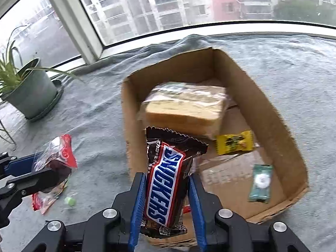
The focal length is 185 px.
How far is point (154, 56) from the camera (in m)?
0.41
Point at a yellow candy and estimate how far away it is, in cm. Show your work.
Location: (234, 141)
Edge pixels: (233, 134), (236, 154)
Size in the image = √((236 - 233)² + (154 - 134)²) = 20 px
Real size ≈ 2.6 cm
Depth = focal length × real size / size in the image = 185 × 2.6 / 20 = 24.1 cm
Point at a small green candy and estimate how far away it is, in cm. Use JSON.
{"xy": [70, 200], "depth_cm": 25.2}
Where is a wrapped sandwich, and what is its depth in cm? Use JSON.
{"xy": [188, 110], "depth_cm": 22.4}
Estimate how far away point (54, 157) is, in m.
0.15
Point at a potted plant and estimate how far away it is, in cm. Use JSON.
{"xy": [29, 90], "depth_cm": 34.6}
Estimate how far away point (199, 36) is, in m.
0.39
